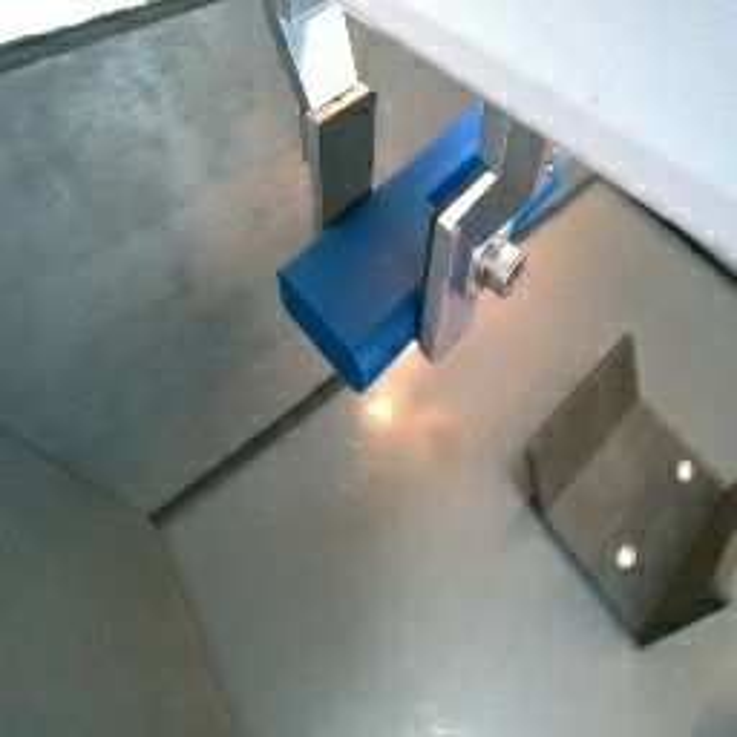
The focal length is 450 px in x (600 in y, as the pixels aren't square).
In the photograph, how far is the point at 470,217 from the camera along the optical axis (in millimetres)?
113

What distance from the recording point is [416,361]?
35.4cm

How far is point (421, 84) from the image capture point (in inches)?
14.17

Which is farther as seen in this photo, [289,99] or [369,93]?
[289,99]

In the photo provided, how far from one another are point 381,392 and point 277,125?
0.158 m

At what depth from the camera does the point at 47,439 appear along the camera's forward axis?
24.7 centimetres

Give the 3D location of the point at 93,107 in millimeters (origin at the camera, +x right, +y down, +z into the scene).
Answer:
(-149, -111, 250)

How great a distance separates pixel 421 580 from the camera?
0.278 metres

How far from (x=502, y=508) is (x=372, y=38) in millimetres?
274

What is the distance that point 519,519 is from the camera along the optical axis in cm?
30.0

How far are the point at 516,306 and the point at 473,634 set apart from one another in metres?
0.211

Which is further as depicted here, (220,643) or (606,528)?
(606,528)

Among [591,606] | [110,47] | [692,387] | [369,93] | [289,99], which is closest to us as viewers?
[369,93]

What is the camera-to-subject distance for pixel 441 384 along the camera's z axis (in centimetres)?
34.5

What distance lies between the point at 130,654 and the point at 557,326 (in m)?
0.347

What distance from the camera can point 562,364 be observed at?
0.362 m

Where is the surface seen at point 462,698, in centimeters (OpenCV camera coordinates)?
(5.7, 13.7, 25.0)

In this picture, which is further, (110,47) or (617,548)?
(617,548)

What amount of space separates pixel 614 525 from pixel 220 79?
0.335m

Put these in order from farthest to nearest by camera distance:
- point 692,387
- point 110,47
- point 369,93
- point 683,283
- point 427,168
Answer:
point 683,283 > point 692,387 > point 110,47 > point 427,168 > point 369,93

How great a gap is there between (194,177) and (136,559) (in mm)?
173

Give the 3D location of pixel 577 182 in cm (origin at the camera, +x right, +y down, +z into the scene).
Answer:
(22.5, -14.7, 46.3)

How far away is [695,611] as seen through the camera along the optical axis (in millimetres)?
228
